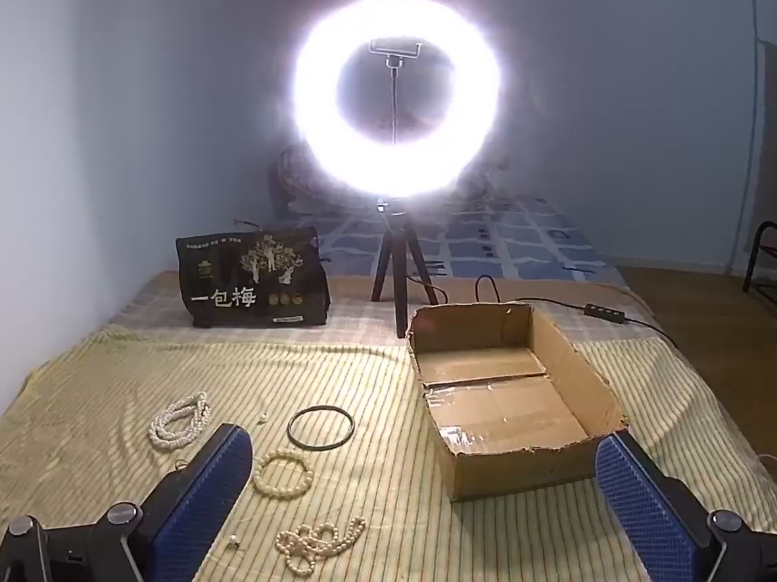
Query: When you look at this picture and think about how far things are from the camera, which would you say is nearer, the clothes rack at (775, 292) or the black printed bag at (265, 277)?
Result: The black printed bag is the nearer one.
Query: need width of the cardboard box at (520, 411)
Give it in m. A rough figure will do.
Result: Maybe 0.18m.
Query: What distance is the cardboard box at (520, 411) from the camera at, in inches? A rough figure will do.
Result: Depth: 17in.
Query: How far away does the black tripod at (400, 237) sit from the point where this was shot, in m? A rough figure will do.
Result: Roughly 0.60m from the viewpoint.
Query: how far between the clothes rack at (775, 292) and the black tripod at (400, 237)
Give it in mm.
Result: They're about 2078mm apart.
